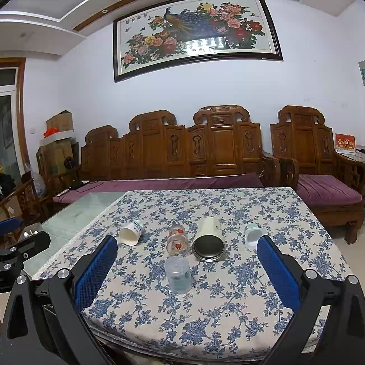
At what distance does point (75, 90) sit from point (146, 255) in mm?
2476

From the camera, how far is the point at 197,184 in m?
1.385

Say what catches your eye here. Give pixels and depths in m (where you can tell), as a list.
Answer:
- cream steel-lined tumbler (209, 239)
- white paper cup (131, 232): 0.537 m
- small white-green cup (254, 233): 0.463 m

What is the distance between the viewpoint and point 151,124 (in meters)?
1.691

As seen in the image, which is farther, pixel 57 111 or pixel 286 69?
pixel 57 111

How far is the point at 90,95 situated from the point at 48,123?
767 millimetres

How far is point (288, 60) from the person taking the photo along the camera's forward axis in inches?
45.51

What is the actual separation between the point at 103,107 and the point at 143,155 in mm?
851

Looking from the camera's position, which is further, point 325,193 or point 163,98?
point 163,98

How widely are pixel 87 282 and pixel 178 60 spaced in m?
1.889

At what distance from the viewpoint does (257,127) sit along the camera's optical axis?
142.2 centimetres

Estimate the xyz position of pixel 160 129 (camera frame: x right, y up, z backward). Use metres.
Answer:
(-0.219, 0.534, -1.672)

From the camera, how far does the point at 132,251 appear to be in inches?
20.36

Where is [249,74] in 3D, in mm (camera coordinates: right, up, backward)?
(630, 1040, -1328)

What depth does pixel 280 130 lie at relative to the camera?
4.475ft

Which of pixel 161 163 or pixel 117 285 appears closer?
pixel 117 285

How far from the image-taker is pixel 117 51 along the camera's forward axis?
1.526 meters

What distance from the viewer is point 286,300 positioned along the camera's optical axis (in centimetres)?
6.1
